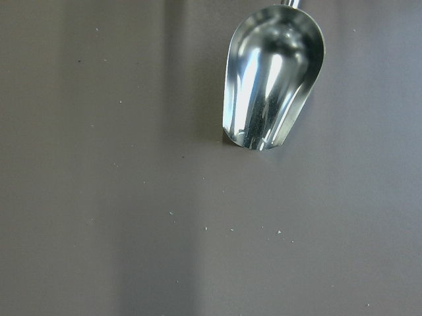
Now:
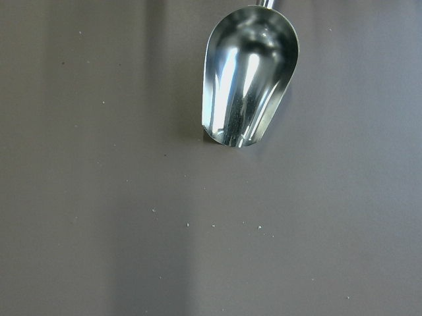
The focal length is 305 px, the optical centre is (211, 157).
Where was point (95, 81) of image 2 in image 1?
[112, 80]
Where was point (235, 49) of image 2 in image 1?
[258, 49]
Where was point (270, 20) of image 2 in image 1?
[295, 20]
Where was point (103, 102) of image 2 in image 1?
[121, 101]
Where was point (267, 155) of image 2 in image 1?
[287, 159]
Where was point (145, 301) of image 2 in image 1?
[161, 305]
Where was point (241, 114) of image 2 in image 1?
[262, 116]
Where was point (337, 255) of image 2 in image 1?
[357, 261]
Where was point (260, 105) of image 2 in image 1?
[283, 107]
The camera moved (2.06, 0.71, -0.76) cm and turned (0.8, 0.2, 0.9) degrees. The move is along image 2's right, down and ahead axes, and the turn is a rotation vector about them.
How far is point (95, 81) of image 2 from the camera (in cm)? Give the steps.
In image 1: (112, 80)
Lens distortion: small
Corrected for the turn = (112, 80) rotated by (-0.8, -0.2, -0.9) degrees = (110, 86)
Shift in x = 110 - 95 = 15 px
Pixels from centre = 110 - 211 = -101 px
Depth = (focal length * move right - pixels from centre * move ahead) / shift = (305 * 2.06 - (-101) * (-0.76)) / 15 = (628.3 - 76.76) / 15 = 551.54 / 15 = 36.8 cm
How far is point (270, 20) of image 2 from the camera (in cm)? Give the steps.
In image 1: (295, 20)
Lens distortion: small
Corrected for the turn = (295, 20) rotated by (-0.8, -0.2, -0.9) degrees = (291, 24)
Shift in x = 291 - 270 = 21 px
Pixels from centre = 291 - 211 = 80 px
Depth = (focal length * move right - pixels from centre * move ahead) / shift = (305 * 2.06 - 80 * (-0.76)) / 21 = (628.3 - (-60.8)) / 21 = 689.1 / 21 = 32.8 cm
